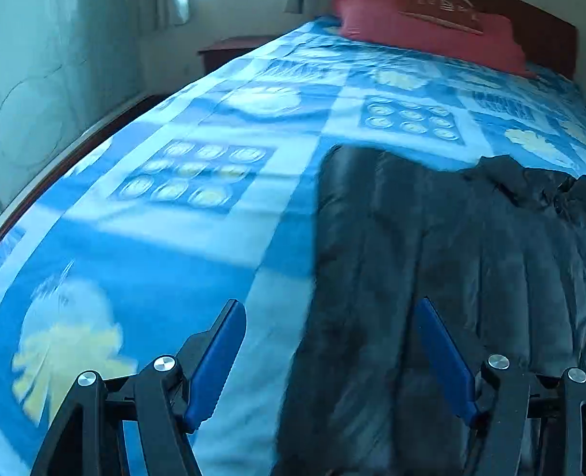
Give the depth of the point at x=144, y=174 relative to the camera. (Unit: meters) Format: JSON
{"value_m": 0.302}

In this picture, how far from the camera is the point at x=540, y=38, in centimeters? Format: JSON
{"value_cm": 82.4}

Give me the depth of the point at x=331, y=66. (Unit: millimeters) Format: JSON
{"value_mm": 598}

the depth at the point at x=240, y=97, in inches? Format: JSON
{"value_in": 17.9}

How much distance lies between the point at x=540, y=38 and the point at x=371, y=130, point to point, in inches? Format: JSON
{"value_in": 60.0}

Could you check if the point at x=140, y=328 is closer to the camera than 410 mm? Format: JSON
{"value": true}

